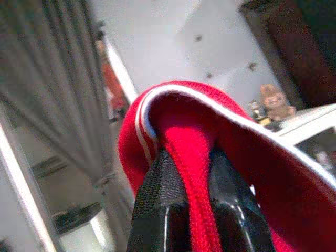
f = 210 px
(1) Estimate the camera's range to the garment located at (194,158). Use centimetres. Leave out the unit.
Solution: 6.4
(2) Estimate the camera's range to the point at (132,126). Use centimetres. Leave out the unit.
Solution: 8.0
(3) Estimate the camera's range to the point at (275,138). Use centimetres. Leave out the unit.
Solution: 6.6
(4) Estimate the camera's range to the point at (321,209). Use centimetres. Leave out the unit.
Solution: 6.9
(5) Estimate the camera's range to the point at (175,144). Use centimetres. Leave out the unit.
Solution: 6.7
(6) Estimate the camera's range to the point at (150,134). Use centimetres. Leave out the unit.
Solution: 7.5
